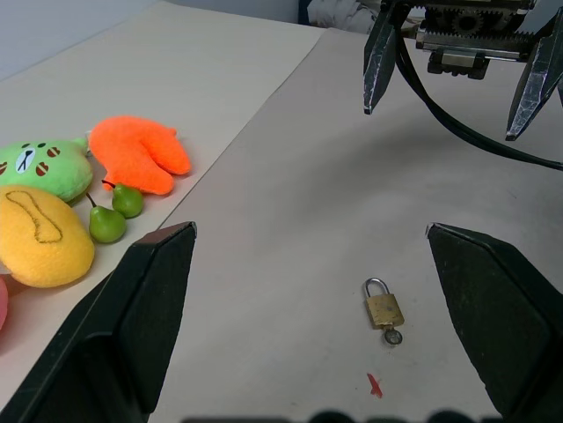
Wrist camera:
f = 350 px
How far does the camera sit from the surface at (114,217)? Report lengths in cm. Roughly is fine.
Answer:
Maybe 30cm.
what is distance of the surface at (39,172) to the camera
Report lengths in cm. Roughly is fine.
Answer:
Looks like 31cm.
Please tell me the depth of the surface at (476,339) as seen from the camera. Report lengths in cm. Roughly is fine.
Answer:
The surface at (476,339) sits about 8cm away.
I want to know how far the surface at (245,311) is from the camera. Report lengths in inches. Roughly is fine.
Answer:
The depth is 10in.
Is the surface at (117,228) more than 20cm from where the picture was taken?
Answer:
Yep
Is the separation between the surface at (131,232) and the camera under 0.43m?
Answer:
Yep
